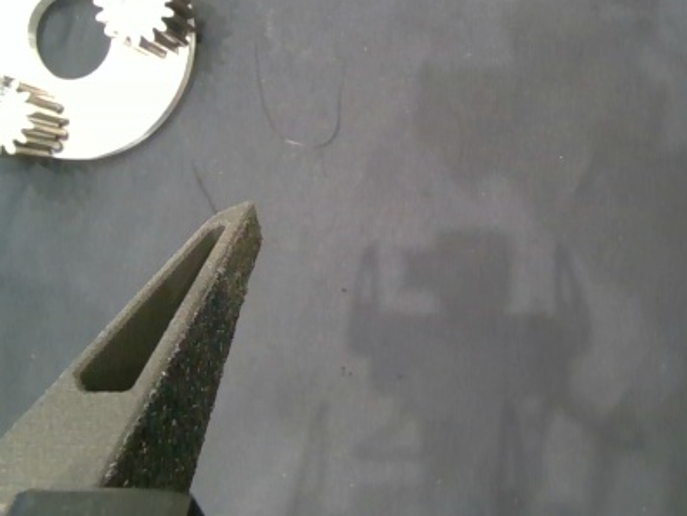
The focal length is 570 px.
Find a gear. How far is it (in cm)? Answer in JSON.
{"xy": [13, 122], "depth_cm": 29.0}
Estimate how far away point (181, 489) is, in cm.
8.7
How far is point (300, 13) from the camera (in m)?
0.314
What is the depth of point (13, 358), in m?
0.330
